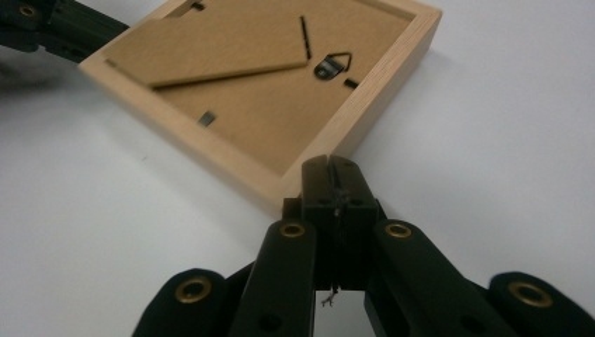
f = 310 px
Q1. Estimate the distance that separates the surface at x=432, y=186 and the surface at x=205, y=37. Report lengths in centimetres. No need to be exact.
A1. It's about 12 cm.

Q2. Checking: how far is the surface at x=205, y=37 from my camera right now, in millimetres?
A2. 145 mm from the camera.

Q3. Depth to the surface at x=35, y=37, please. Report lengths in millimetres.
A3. Depth: 137 mm.

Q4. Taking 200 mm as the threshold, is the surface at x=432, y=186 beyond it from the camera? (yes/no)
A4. No.

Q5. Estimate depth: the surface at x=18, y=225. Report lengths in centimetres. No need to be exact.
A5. Around 13 cm.

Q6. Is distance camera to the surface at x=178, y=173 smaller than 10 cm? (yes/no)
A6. No.

